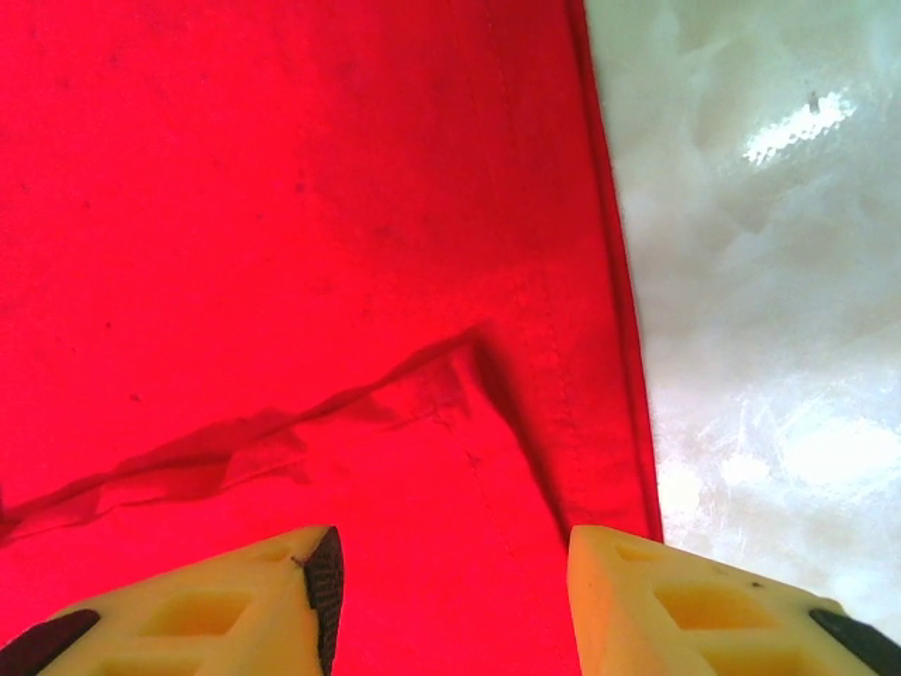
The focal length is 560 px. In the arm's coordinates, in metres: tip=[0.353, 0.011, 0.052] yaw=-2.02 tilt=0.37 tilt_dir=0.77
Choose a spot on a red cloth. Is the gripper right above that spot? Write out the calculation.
Red cloth: pixel (268, 197)
Going straight down, the gripper lands at: (512, 443)
Offset right in the image ~ -0.060 m
Offset up in the image ~ 0.055 m
Image right, in the arm's axes = (cos(yaw), sin(yaw)) = (cos(-2.02), sin(-2.02)) = (-0.434, -0.901)
Image up, in the arm's axes = (-sin(yaw), cos(yaw)) = (0.901, -0.434)
Move = offset right * image right + offset up * image up = -0.060 * (-0.434, -0.901) + 0.055 * (0.901, -0.434) = (0.076, 0.030) m
Goal = tip + move = (0.353, 0.011) + (0.076, 0.030) = (0.429, 0.041) m
Distance to move = sqrt(0.076**2 + 0.030**2) = 0.082 m
Lined up (within 0.02 m)? 0.082 >= 0.02, so no
